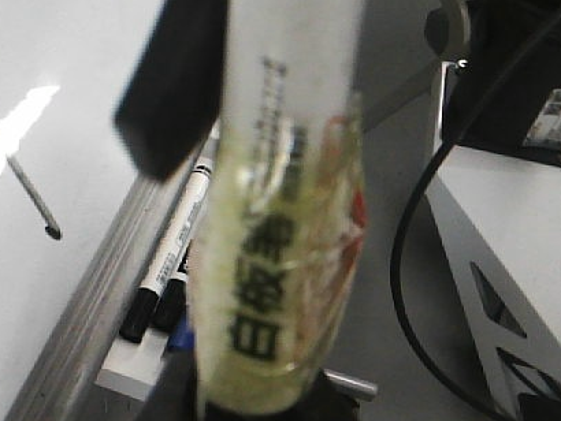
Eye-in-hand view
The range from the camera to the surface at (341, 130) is 91 millimetres.
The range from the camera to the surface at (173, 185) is 268 millimetres.
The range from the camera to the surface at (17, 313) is 211 millimetres.
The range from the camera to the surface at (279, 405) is 91 millimetres.
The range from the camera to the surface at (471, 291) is 474 millimetres.
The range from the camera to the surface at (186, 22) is 107 millimetres.
